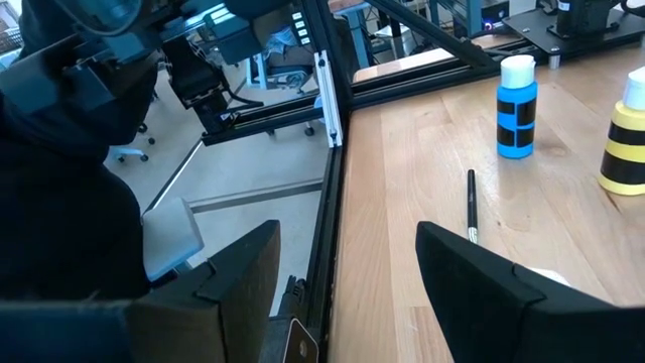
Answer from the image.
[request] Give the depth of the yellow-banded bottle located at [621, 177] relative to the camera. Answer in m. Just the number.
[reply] 0.259
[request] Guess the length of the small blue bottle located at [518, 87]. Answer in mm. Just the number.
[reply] 102
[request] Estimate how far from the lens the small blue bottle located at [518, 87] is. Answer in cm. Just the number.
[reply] 29.9
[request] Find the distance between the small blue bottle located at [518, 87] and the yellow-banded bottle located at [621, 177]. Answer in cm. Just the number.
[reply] 10.9
